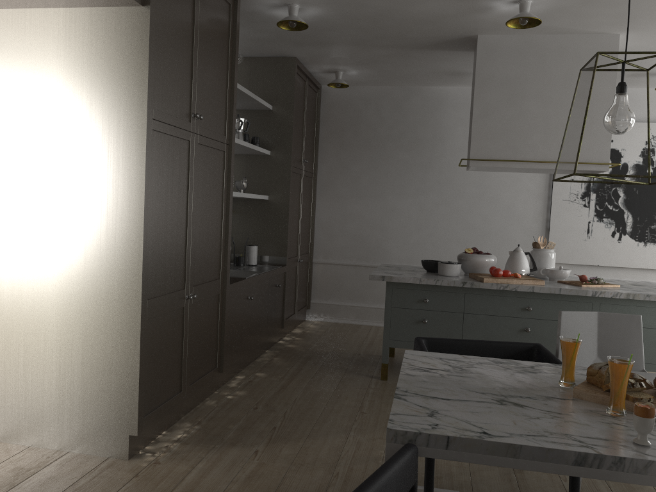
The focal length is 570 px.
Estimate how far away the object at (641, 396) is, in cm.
170.0
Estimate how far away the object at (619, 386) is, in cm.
163.8
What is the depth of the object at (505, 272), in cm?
373.0
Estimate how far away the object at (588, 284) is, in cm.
378.9
